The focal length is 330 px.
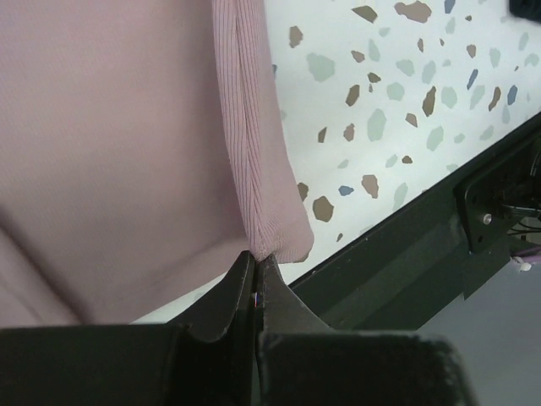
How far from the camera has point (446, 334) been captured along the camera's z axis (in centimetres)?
30.5

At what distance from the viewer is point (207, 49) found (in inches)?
6.32

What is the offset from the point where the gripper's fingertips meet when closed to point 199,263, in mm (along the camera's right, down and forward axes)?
(-35, 8, 39)

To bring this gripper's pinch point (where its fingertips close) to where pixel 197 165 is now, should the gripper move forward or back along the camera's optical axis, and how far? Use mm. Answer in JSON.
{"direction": "forward", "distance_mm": 24}

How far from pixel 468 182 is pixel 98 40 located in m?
0.265

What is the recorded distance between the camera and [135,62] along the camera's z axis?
0.151 meters

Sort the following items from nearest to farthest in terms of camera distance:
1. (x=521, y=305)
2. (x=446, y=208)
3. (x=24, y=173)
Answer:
1. (x=24, y=173)
2. (x=446, y=208)
3. (x=521, y=305)

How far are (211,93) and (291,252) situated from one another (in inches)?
3.54

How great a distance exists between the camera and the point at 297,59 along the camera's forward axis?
0.184 meters

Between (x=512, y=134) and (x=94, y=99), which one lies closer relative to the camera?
(x=94, y=99)

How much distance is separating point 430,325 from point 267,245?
0.217 meters

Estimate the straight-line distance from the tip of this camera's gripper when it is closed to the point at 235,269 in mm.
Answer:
28

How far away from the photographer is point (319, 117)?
19.9 centimetres

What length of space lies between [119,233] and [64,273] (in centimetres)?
3.2

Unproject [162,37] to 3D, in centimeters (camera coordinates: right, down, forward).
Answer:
(-5.3, -7.9, 15.3)

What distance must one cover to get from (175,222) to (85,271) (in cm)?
4.9

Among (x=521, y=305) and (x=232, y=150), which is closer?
(x=232, y=150)

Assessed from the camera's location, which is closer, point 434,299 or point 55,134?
point 55,134

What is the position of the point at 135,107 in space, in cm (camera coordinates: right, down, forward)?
(-6.6, -4.6, 15.5)

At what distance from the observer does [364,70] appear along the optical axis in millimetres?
204

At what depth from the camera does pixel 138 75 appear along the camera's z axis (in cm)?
15.2

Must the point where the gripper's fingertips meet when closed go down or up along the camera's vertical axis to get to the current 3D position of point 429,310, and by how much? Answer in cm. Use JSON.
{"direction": "down", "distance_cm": 6.7}

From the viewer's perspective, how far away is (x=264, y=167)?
146mm

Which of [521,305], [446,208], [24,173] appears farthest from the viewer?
[521,305]

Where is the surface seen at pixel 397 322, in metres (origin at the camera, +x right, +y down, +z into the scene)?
(0.100, 0.096, 0.269)

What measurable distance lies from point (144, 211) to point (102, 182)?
24 mm

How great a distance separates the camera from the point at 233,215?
186 mm
